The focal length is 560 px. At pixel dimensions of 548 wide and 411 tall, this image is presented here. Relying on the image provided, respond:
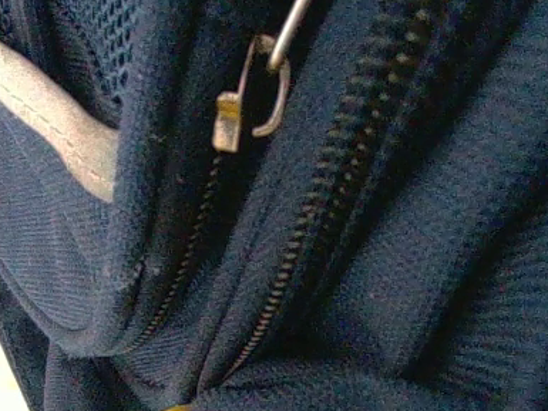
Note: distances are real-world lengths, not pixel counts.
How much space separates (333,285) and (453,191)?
0.023 metres

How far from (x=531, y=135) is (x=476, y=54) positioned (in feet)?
0.035

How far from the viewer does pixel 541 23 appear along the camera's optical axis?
2.27 inches

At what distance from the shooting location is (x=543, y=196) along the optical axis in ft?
0.209

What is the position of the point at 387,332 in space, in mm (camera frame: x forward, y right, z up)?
(74, 15, -17)

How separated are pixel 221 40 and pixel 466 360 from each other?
5.0 centimetres

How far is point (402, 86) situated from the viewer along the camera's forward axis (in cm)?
6.4

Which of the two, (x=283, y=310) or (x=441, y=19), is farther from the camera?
(x=283, y=310)

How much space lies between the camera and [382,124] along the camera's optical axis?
0.067m

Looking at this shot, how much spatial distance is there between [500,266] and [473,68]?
23 millimetres

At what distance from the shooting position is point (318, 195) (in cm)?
7.2

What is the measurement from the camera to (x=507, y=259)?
2.62 inches

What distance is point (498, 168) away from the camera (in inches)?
2.46

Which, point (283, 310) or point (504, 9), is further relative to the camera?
point (283, 310)

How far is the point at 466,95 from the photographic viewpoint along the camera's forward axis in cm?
6.4

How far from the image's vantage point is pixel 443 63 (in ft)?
0.205

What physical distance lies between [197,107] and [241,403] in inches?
1.64

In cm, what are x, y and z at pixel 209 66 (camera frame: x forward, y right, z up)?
(7.2, -0.8, 1.8)

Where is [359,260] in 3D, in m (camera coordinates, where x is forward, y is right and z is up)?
(0.077, 0.012, -0.008)

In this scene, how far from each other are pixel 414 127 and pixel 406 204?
10 mm
